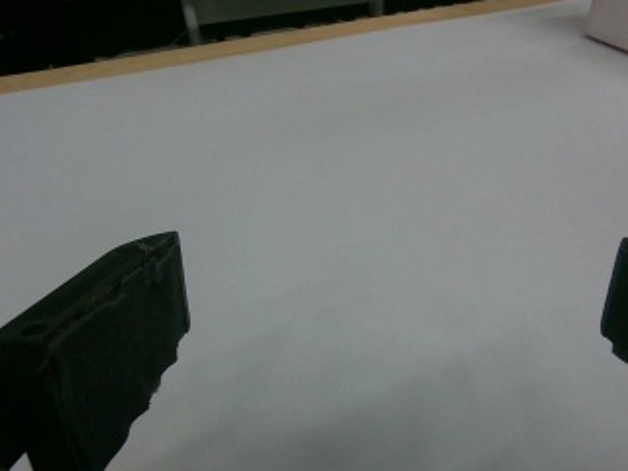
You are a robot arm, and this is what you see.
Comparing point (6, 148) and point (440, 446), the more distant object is point (6, 148).
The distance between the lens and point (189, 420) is 15.4 centimetres.
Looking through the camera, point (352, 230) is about 22.0 centimetres away.
